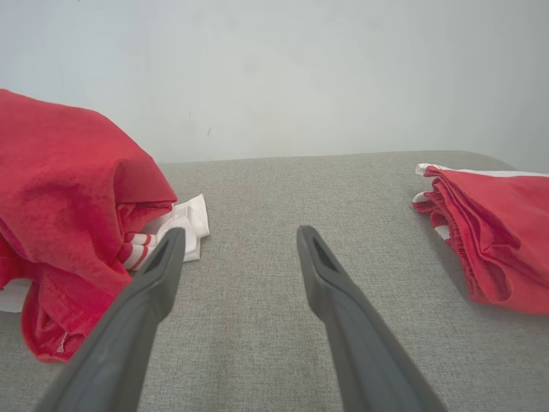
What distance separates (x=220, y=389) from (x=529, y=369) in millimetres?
185

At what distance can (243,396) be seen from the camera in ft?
0.492

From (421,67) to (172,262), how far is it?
57.8cm

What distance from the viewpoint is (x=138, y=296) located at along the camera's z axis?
0.240 ft

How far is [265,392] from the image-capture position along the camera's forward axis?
0.152 meters

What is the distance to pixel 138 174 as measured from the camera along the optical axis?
0.197m

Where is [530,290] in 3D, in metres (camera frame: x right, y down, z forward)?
(0.160, 0.053, 0.176)

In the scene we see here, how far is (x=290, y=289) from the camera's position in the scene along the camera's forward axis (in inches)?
8.26

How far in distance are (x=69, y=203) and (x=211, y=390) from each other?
0.138 metres

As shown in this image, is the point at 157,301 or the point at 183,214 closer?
the point at 157,301

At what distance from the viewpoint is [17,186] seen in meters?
0.132

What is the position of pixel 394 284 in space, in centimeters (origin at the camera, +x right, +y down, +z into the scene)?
(9.1, 5.9, 21.4)

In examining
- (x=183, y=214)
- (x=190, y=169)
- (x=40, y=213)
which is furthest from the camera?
(x=190, y=169)

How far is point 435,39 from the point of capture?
0.497 metres

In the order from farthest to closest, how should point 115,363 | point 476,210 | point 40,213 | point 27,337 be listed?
point 476,210 > point 27,337 > point 40,213 > point 115,363

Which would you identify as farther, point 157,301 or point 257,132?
point 257,132

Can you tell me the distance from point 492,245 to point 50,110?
0.304 m

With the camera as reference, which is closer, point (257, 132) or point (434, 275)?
point (434, 275)

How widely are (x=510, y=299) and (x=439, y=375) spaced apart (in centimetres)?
6.4

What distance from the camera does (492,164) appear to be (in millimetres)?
427

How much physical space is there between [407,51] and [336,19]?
5.29 inches

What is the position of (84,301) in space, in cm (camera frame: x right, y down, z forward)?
(-13.1, 6.5, 17.3)

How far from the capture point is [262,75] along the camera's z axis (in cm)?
51.7
